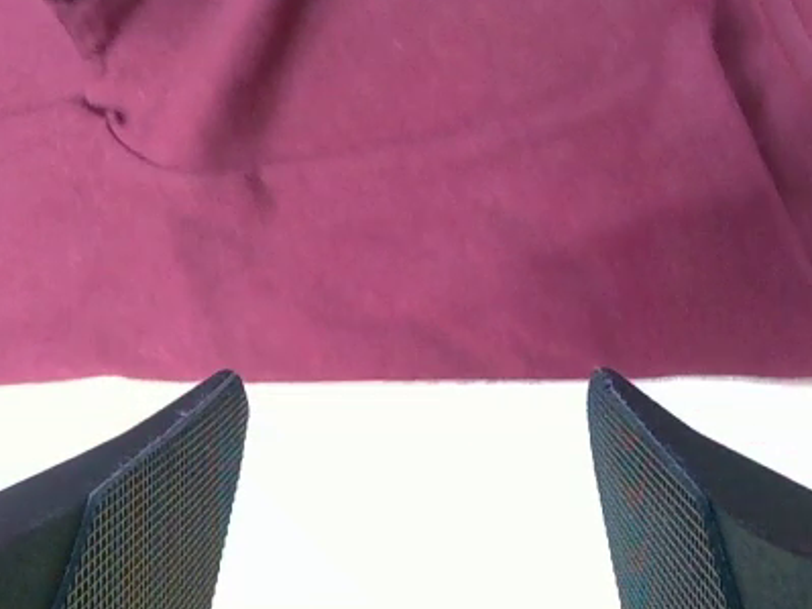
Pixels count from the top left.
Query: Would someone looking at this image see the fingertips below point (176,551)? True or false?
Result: False.
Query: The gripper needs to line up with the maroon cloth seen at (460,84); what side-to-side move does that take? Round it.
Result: 0.01 metres to the right.
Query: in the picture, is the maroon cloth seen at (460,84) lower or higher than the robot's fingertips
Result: Higher.
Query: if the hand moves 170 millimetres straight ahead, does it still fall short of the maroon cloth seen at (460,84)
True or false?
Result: False.
